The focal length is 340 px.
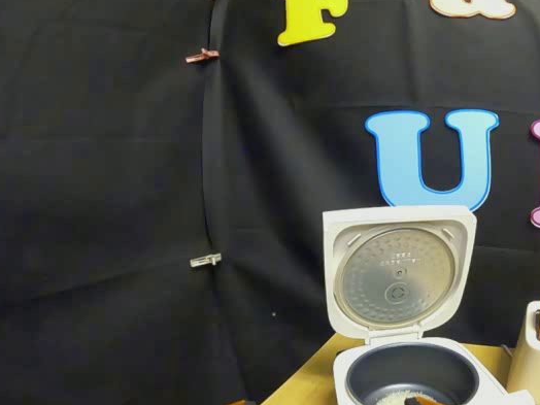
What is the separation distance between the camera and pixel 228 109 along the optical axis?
100.3 centimetres

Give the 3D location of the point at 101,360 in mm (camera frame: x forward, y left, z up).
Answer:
(667, 449, -416)

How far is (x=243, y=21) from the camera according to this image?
965mm

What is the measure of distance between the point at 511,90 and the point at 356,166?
1.530ft

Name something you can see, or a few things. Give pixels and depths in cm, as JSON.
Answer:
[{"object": "open rice cooker", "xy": [397, 374], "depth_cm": 46.1}]

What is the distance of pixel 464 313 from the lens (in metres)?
0.672

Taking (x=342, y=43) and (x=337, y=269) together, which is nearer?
(x=337, y=269)

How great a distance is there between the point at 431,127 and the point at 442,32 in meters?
0.314

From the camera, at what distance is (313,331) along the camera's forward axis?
923 mm

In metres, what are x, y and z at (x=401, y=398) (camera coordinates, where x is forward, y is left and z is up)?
(0.432, -0.215, -0.373)

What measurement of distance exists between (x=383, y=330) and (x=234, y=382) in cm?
77.3

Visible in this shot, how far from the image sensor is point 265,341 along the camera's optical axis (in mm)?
997

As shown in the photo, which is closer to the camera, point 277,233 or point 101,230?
point 101,230

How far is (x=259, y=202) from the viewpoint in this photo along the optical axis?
3.214ft

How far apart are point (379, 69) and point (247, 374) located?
3.765 feet

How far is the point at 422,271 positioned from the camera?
45.6cm

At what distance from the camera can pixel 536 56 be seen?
0.541 meters
